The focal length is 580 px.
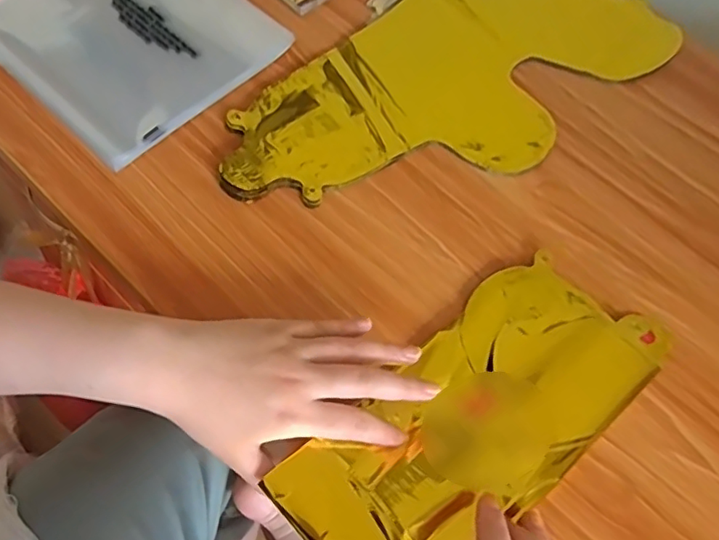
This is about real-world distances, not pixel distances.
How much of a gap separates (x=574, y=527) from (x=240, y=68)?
1.388 ft

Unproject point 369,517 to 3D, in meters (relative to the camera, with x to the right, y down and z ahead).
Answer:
(0.006, 0.147, 0.335)

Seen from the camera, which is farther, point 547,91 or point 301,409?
point 547,91

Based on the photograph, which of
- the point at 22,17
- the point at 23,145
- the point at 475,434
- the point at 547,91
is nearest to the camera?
the point at 475,434

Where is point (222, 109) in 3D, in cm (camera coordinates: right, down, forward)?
(-11.7, -13.2, 49.7)

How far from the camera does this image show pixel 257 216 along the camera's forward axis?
44.8 cm

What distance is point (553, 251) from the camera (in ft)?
1.581

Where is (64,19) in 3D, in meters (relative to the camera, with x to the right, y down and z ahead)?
(-0.255, -0.214, 0.495)

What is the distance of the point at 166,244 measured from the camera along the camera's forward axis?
413 mm

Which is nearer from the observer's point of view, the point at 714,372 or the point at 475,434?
the point at 475,434

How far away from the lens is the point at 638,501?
0.400 meters

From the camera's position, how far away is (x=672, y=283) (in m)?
0.495

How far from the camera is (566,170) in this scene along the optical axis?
1.734 feet

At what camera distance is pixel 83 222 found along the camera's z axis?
41.9cm

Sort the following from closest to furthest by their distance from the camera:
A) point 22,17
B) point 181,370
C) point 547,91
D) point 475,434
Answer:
point 181,370 < point 475,434 < point 22,17 < point 547,91

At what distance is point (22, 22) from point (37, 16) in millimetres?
14

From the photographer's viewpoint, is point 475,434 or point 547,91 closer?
point 475,434

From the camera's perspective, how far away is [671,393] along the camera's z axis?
1.460ft

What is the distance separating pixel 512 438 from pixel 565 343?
0.279ft

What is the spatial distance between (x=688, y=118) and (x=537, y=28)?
0.151m

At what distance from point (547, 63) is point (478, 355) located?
0.303 meters

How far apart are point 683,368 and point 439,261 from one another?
183mm

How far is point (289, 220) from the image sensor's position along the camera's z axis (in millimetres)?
453
